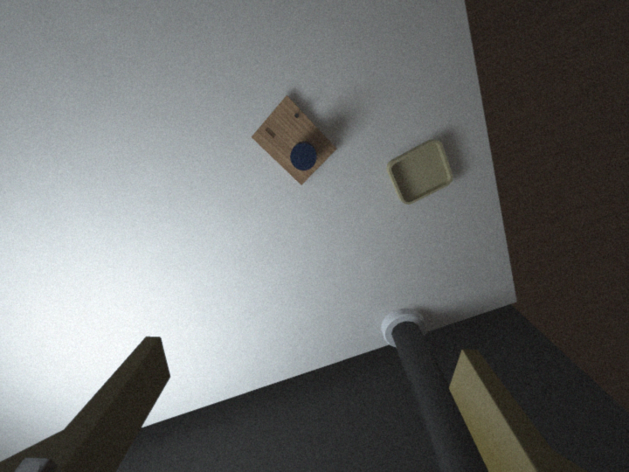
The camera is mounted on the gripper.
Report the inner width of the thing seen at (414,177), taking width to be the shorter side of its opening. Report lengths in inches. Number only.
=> 3
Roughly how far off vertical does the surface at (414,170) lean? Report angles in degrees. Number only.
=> 90
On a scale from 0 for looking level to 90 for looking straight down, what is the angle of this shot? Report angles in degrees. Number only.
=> 67
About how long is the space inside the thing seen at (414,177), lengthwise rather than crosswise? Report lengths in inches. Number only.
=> 3
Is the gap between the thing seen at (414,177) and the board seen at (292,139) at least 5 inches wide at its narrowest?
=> no
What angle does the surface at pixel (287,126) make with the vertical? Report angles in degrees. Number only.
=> 90
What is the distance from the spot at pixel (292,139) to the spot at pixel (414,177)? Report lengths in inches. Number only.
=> 8
